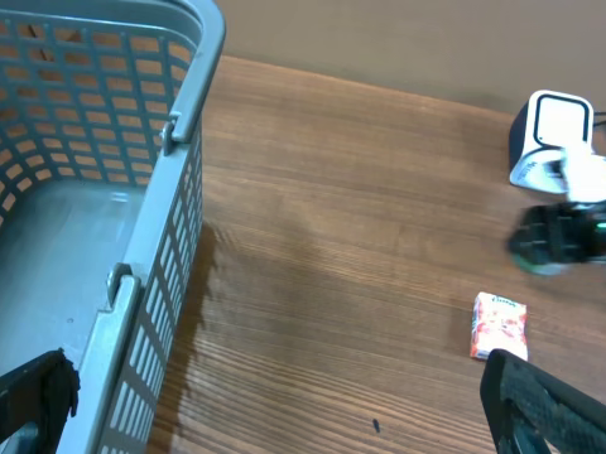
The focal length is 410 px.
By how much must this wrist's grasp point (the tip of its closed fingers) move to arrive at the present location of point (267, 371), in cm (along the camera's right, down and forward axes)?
(-3.3, 12.4, 35.0)

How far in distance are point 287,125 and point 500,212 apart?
0.342m

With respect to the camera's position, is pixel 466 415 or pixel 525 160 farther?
pixel 525 160

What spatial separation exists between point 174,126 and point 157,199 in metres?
0.048

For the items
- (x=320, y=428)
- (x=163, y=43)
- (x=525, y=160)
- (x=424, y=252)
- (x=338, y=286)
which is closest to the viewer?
(x=163, y=43)

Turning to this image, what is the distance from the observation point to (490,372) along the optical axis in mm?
95

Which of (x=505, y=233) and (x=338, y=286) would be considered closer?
(x=338, y=286)

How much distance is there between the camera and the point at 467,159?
645 millimetres

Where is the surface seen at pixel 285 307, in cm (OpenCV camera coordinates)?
(-2.1, 9.5, 48.7)

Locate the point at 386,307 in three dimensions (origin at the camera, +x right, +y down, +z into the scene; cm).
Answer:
(10.0, 9.7, 49.9)

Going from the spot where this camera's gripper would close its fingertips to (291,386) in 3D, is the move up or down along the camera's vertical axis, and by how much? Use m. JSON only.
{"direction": "down", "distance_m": 0.138}

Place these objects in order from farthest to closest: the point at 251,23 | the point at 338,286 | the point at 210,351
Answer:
the point at 251,23 → the point at 338,286 → the point at 210,351

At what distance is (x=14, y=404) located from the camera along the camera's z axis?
0.236 ft

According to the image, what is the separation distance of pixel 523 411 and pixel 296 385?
1.265ft

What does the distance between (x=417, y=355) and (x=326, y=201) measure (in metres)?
0.233

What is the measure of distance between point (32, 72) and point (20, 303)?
244 mm

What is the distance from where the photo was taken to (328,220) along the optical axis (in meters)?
0.562

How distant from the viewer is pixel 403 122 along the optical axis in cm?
67.8

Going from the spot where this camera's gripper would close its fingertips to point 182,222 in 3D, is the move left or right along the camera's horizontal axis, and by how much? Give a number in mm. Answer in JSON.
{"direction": "left", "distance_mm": 97}

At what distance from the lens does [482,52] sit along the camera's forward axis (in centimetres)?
65.8

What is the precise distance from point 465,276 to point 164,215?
1.404ft

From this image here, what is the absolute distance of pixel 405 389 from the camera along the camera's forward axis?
449 mm

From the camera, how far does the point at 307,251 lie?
0.531 m

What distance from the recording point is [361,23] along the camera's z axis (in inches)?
25.96

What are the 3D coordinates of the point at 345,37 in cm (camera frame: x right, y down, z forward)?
(6.9, -31.5, 68.2)

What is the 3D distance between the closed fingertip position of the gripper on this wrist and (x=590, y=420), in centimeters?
5.9

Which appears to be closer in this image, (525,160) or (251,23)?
(525,160)
